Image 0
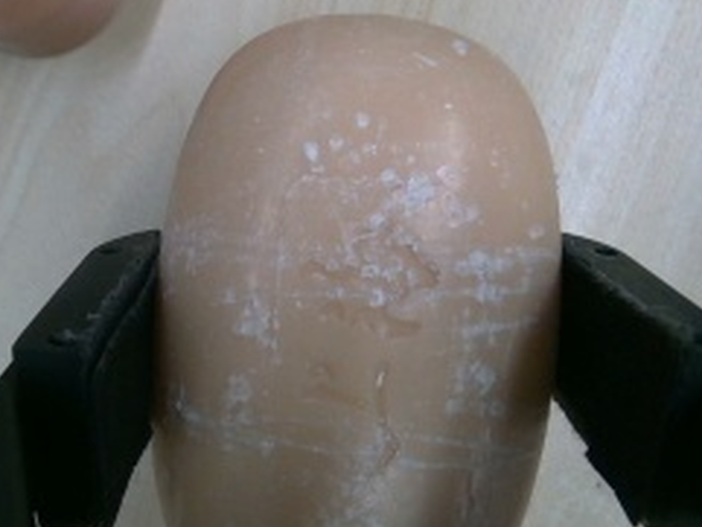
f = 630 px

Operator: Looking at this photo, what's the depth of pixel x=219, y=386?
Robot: That's 8 centimeters.
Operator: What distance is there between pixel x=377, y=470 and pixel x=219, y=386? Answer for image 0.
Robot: About 2 centimeters.
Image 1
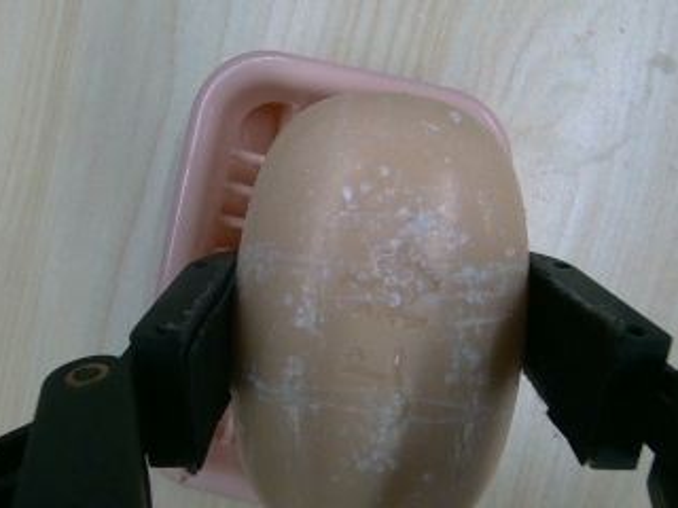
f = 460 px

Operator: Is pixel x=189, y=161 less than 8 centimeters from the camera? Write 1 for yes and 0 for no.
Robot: 0
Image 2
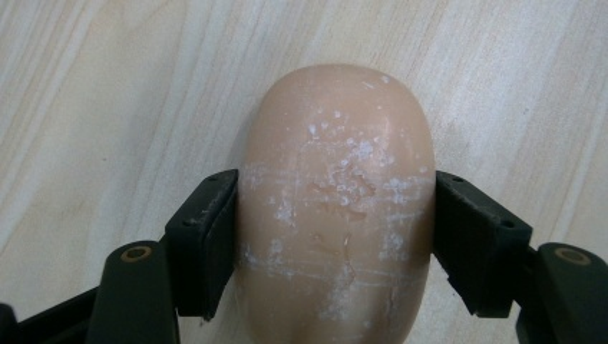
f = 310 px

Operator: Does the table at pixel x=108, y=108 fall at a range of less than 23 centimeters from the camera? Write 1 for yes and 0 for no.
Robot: 1
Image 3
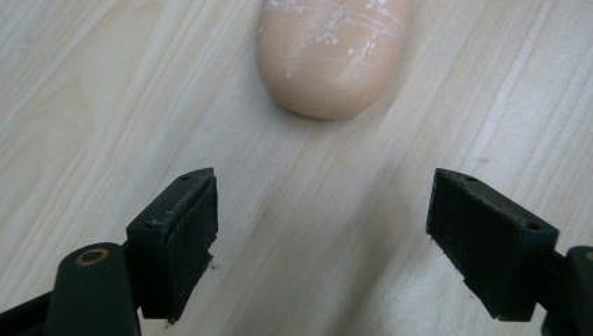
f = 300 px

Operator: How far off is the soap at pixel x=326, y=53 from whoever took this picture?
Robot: Around 11 centimeters.
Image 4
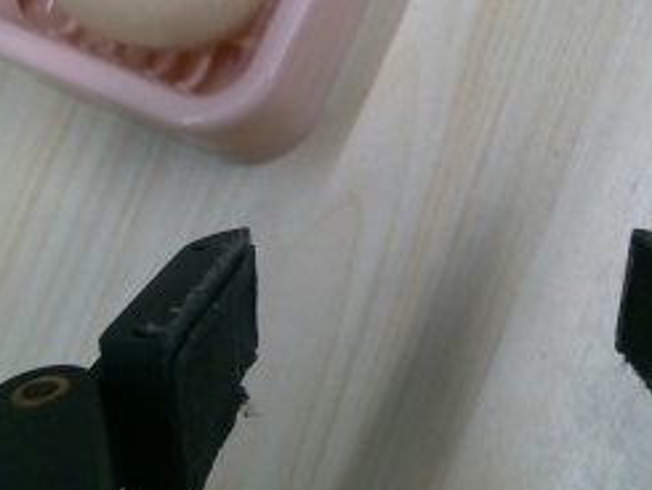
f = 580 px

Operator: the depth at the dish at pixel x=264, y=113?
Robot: Roughly 13 centimeters from the viewpoint.
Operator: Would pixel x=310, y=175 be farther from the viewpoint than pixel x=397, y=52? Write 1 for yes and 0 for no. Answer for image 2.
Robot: 0
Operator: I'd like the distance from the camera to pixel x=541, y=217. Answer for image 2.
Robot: It's 11 centimeters away.
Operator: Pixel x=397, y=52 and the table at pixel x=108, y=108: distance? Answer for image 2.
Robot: 10 centimeters
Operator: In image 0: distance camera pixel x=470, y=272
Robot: Its depth is about 8 centimeters.
